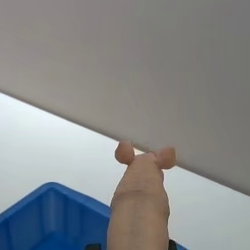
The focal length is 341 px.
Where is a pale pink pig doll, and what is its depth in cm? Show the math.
Position in the image: (139, 211)
Opposite edges: (108, 231), (168, 234)
Apparent span = √((168 − 108)² + (234 − 231)²) = 60 px
Physical span ≈ 2.8 cm
Distance from the camera = focal length × physical span / apparent span = 341 × 2.8 / 60 = 15.9 cm
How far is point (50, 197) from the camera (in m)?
0.375
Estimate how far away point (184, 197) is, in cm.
49.0
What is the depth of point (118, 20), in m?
0.506
